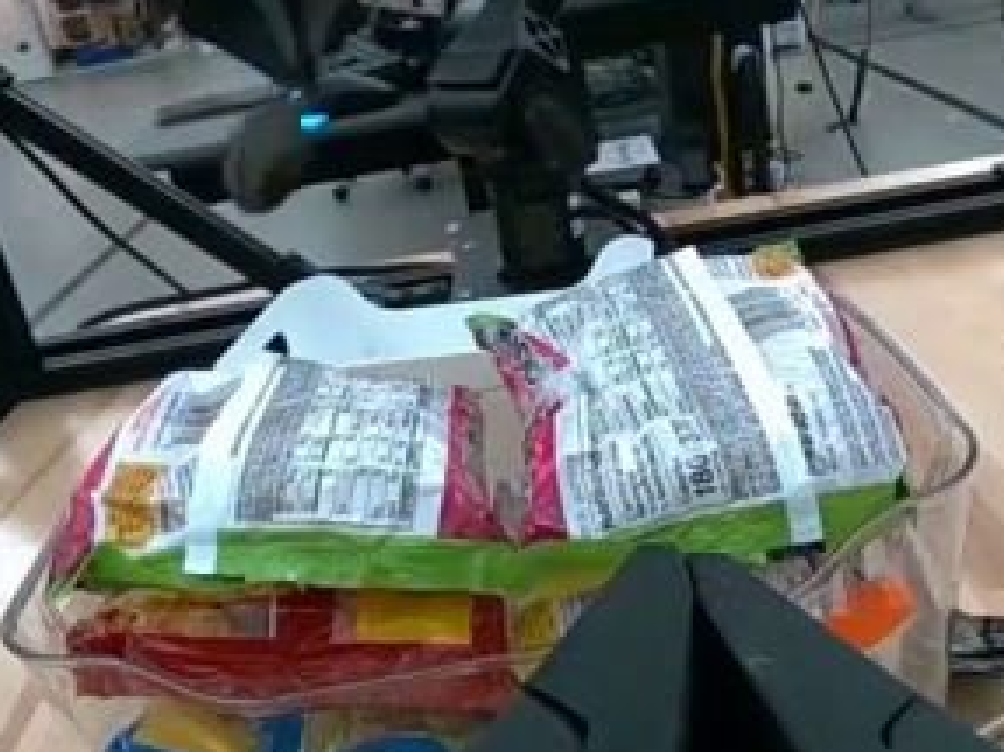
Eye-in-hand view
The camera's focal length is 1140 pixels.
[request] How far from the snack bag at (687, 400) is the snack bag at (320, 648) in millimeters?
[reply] 116 mm
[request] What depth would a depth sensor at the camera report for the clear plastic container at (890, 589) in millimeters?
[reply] 289 mm
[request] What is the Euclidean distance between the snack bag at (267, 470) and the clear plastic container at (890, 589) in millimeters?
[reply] 161 mm
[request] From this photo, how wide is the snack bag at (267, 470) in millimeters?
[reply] 111 mm
